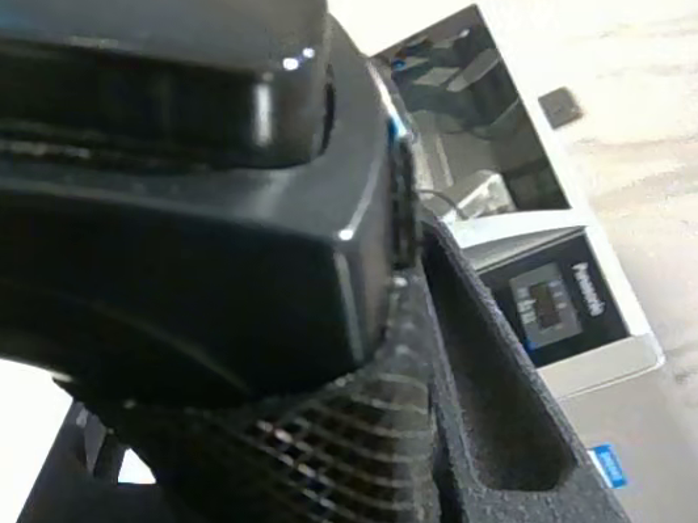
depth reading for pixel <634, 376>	502 mm
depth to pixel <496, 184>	592 mm
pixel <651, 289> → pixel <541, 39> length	584 mm
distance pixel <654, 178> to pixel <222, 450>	1088 mm
